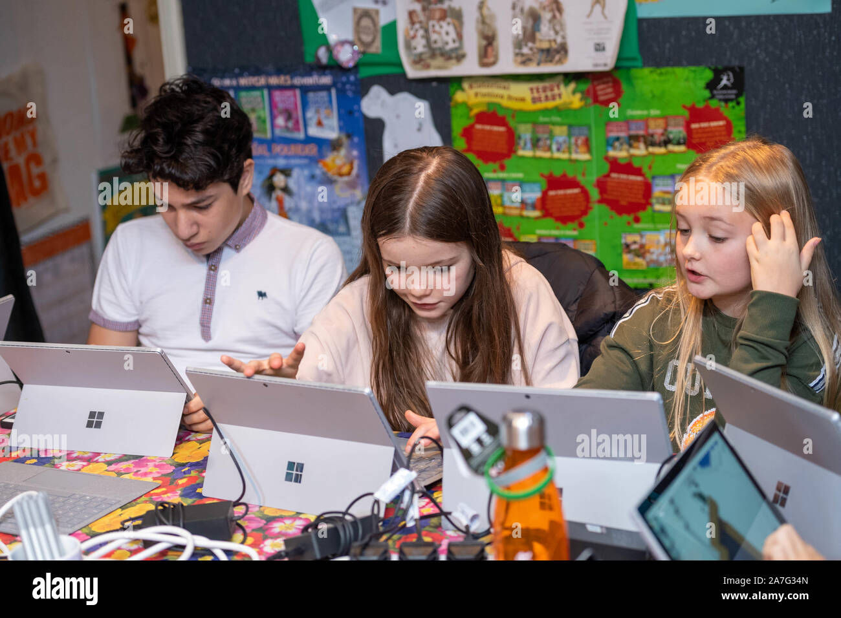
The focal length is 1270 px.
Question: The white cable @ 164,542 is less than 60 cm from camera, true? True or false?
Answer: False.

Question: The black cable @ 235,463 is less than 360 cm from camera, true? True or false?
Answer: True.

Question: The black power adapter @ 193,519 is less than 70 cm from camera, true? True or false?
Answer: False.

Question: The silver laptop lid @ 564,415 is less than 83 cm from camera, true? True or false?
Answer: False.

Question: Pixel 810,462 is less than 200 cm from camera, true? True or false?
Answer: True.

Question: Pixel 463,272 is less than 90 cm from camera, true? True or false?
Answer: False.

